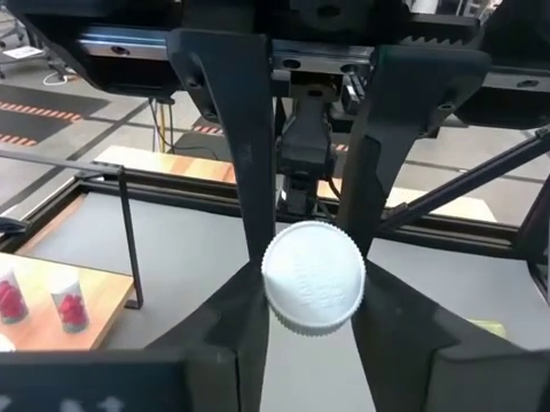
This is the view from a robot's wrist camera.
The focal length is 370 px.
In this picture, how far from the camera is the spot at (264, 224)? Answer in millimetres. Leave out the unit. 118
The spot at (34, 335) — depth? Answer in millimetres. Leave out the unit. 340
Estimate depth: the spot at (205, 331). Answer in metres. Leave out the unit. 0.063
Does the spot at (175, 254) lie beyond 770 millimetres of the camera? nope
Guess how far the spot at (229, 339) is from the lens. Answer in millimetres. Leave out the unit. 61
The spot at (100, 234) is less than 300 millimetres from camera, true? nope
